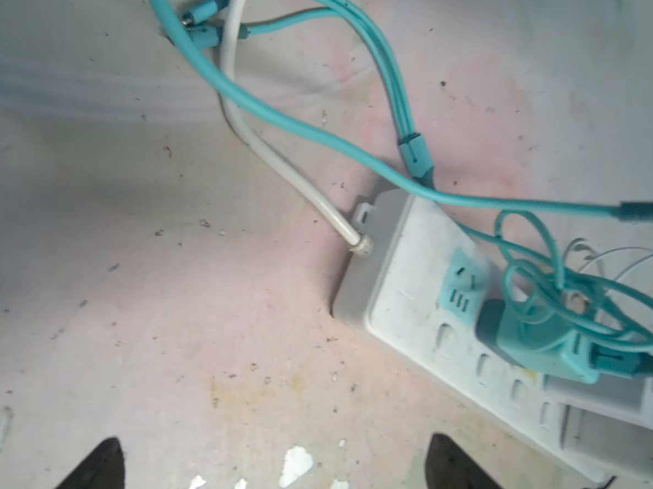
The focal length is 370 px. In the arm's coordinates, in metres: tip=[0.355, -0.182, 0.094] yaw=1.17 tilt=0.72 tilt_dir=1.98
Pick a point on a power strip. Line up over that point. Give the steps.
Power strip: at (413, 294)
Spot straight below the gripper: (183, 361)
Offset right in the image ≈ 0.110 m
Offset up in the image ≈ 0.023 m
Image right, in the arm's axes = (cos(yaw), sin(yaw)) = (cos(1.17), sin(1.17)) = (0.390, 0.921)
Image up, in the arm's axes = (-sin(yaw), cos(yaw)) = (-0.921, 0.390)
Move = offset right · image right + offset up · image up = 0.110 · (0.390, 0.921) + 0.023 · (-0.921, 0.390) = (0.022, 0.110) m
Target = tip + move = (0.355, -0.182) + (0.022, 0.110) = (0.377, -0.072) m
Distance to move = √(0.022² + 0.110²) = 0.112 m
Lined up already (within 0.02 m)? 0.112 ≥ 0.02, so no
